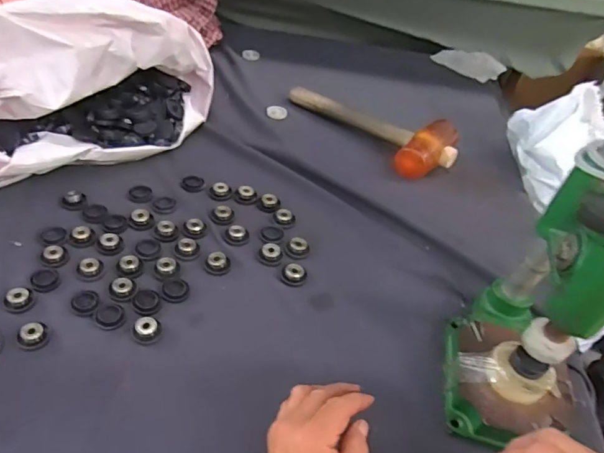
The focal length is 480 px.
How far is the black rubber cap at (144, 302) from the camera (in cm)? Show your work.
Edge pixels: (132, 302), (161, 302)
Actual span ≈ 3.2 cm
Apparent span = 161 − 132 = 29 px
Distance = focal length × actual span / apparent span = 480 × 3.2 / 29 = 53.0 cm
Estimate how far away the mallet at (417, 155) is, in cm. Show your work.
Edge pixels: (287, 98), (458, 138)
Actual span ≈ 28.7 cm
Apparent span = √((458 − 287)² + (138 − 98)²) = 176 px
Distance = focal length × actual span / apparent span = 480 × 28.7 / 176 = 78.3 cm
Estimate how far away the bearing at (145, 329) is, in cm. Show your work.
Edge pixels: (132, 329), (161, 329)
Actual span ≈ 3.0 cm
Apparent span = 161 − 132 = 29 px
Distance = focal length × actual span / apparent span = 480 × 3.0 / 29 = 49.7 cm
